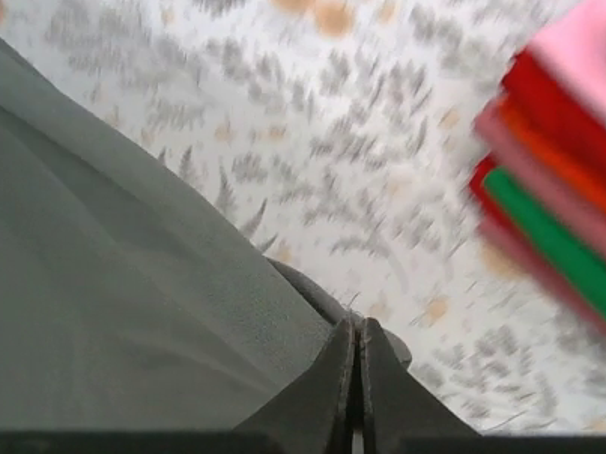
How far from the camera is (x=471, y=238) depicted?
41.6 centimetres

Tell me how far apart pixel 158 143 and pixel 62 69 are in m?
0.102

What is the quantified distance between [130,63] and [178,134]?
0.072 m

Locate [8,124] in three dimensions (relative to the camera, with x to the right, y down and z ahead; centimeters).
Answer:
(-15.2, -5.3, 32.5)

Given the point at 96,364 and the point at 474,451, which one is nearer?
the point at 474,451

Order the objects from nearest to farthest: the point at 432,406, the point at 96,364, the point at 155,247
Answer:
the point at 432,406, the point at 155,247, the point at 96,364

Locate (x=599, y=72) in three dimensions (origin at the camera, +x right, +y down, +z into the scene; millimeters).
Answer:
(146, -77, 282)

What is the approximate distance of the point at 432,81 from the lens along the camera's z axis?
443 mm

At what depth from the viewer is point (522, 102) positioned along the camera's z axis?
31.7cm

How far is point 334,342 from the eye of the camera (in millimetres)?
123

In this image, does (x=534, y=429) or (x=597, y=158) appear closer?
(x=597, y=158)

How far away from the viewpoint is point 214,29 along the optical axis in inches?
18.79

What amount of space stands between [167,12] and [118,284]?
27.5cm

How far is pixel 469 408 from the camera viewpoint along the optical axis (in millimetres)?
393

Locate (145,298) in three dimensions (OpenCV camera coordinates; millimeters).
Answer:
(-74, 34, 287)

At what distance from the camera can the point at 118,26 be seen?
19.28 inches

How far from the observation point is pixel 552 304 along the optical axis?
0.398 m

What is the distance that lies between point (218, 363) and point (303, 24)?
0.970 ft

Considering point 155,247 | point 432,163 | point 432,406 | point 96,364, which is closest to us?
point 432,406

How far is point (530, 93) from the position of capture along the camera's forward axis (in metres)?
0.310

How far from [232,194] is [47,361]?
0.180 metres

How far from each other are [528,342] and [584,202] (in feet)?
0.402
